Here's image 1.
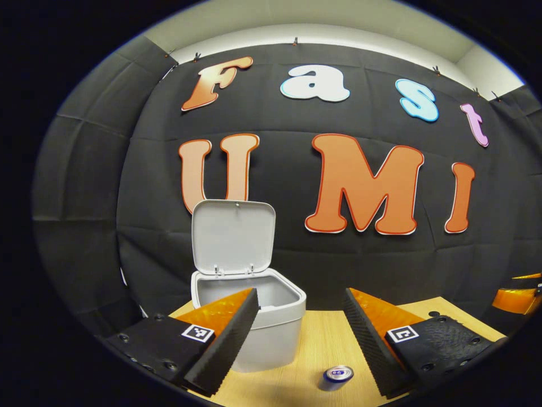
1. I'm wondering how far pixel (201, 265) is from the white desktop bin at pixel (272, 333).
roughly 241 mm
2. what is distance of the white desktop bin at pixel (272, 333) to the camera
roughly 248 mm
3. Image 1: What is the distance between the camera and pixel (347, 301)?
roughly 115 mm
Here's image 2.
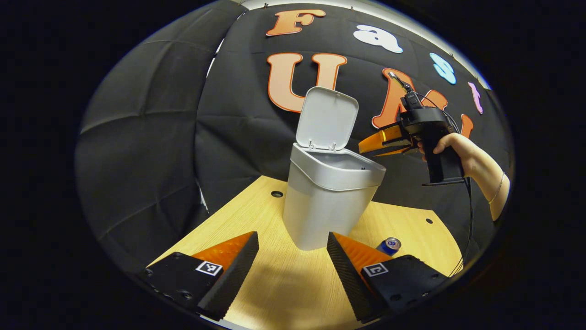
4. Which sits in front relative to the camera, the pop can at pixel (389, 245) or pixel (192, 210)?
the pop can at pixel (389, 245)
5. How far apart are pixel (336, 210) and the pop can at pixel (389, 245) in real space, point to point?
roughly 198 mm
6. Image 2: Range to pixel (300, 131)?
roughly 412 mm
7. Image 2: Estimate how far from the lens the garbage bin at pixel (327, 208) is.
roughly 303 mm
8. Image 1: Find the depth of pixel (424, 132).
roughly 402 mm
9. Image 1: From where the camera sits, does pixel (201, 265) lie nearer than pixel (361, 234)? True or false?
true
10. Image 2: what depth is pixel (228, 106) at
roughly 581 mm
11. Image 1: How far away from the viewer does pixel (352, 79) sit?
roughly 461 mm
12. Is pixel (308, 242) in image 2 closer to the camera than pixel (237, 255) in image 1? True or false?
true
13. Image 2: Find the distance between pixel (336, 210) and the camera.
roughly 313 mm
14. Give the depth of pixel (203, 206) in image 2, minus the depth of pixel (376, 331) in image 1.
734 mm
